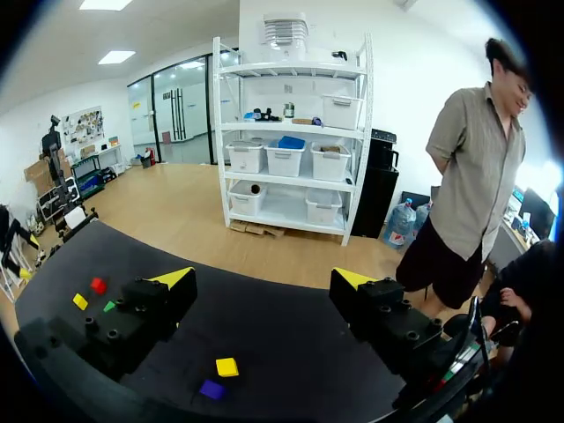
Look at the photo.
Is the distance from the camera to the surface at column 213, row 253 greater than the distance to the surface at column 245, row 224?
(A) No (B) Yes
A
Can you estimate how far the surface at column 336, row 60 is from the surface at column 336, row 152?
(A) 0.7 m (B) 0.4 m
A
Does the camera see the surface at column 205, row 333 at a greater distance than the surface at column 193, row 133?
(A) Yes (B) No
B
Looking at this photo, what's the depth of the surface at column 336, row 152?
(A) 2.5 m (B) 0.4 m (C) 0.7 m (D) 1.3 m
D
